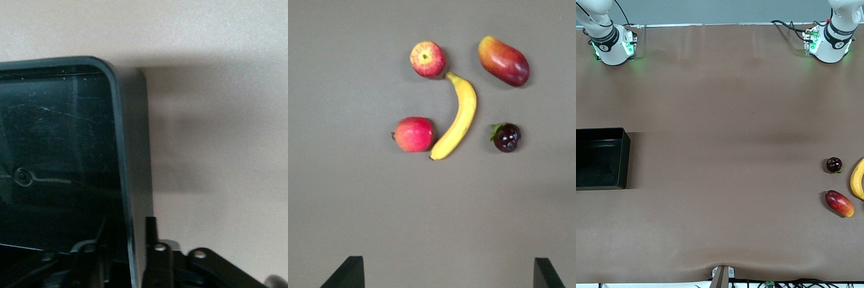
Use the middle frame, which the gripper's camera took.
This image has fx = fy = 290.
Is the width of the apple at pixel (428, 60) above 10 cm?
no
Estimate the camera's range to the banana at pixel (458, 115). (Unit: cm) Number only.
60.8
